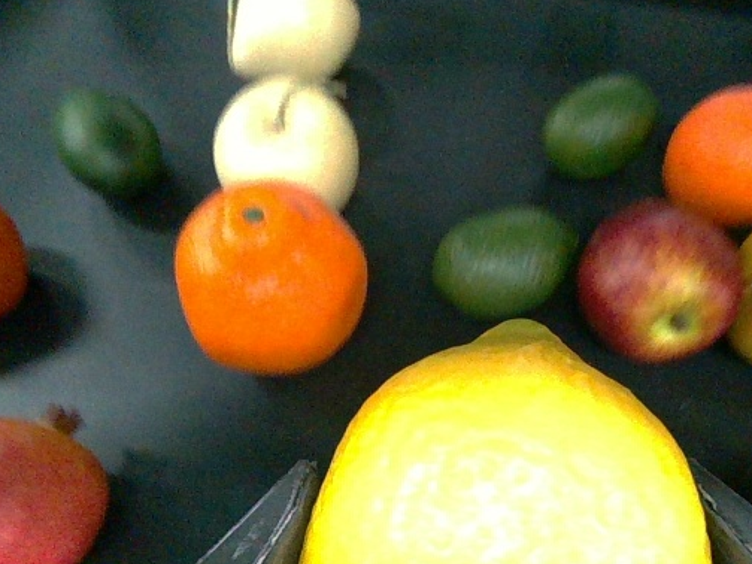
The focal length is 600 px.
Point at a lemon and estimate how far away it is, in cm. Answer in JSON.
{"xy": [508, 543], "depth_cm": 6.6}
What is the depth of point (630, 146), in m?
0.339
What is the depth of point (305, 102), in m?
0.326
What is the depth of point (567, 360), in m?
0.084
